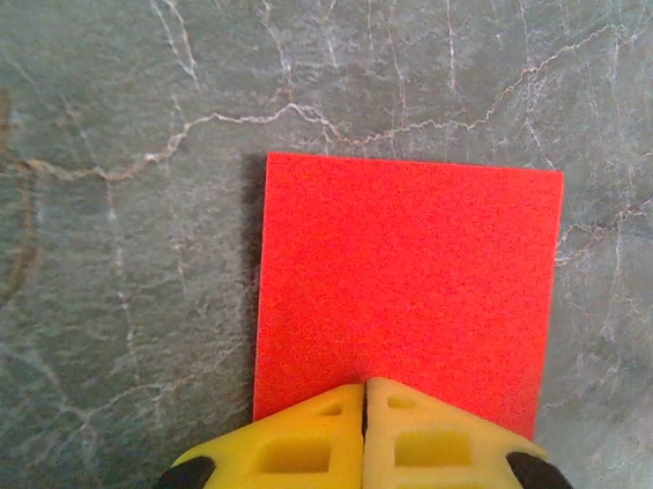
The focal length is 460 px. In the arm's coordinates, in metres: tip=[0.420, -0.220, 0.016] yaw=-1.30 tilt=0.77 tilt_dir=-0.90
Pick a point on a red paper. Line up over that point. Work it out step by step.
Red paper: at (407, 269)
Spot straight below the gripper: (364, 400)
Error right in the image: about 0.007 m
Error up in the image: about 0.027 m
Image right, in the arm's axes = (cos(yaw), sin(yaw)) = (cos(-1.30), sin(-1.30)) = (0.267, -0.964)
Image up, in the arm's axes = (-sin(yaw), cos(yaw)) = (0.964, 0.267)
Move = error right * image right + error up * image up = 0.007 * (0.267, -0.964) + 0.027 * (0.964, 0.267) = (0.028, 0.000) m
New position = tip + move = (0.420, -0.220) + (0.028, 0.000) = (0.448, -0.220) m
Distance to move = sqrt(0.028^2 + 0.000^2) = 0.028 m
Lined up before moving (within 0.02 m)? 0.028 >= 0.02, so no
